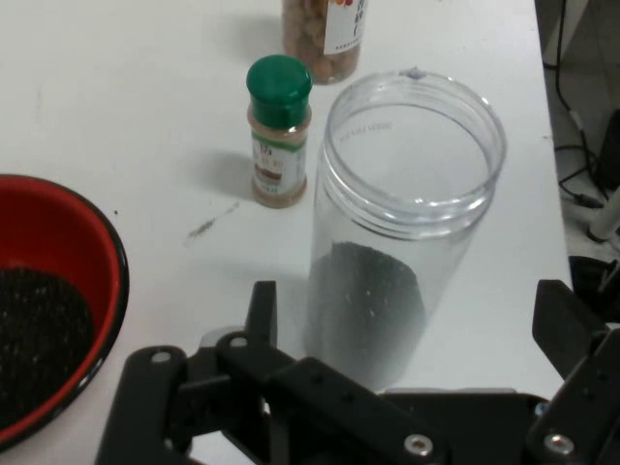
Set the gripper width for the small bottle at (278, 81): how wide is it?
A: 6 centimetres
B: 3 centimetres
B
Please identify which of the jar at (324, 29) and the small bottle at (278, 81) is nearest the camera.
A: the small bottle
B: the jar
A
